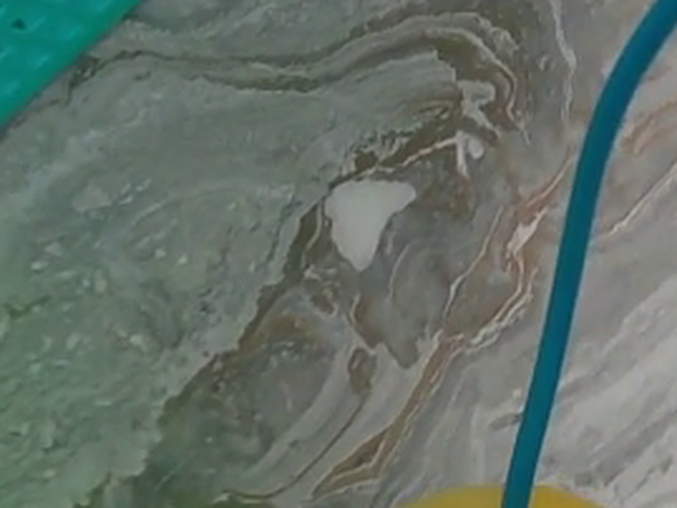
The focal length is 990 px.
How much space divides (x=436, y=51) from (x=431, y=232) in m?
0.040

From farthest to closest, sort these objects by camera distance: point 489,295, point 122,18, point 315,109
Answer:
point 122,18, point 315,109, point 489,295

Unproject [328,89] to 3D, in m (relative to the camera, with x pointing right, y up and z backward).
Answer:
(-0.002, 0.038, -0.227)

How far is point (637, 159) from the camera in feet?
0.629

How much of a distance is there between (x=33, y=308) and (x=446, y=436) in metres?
0.114

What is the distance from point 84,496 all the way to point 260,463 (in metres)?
0.048

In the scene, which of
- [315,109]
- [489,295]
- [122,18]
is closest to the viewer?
[489,295]

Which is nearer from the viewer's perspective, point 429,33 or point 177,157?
point 429,33

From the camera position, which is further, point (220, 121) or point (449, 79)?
point (220, 121)

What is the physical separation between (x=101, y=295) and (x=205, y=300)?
0.030 meters

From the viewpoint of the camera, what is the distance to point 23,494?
254 mm

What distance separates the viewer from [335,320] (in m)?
0.220

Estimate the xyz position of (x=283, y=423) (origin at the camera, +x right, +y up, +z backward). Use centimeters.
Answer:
(-1.1, -3.7, -22.3)

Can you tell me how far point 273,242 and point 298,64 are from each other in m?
0.042

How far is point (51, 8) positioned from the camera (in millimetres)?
227

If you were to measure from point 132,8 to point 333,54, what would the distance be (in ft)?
0.197

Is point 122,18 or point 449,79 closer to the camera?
point 449,79

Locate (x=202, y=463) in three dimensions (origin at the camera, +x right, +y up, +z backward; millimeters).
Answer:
(-29, -47, -232)

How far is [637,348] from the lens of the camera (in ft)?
0.618

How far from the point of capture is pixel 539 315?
198mm

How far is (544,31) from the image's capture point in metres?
0.204

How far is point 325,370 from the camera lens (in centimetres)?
22.0

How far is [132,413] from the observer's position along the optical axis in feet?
0.795
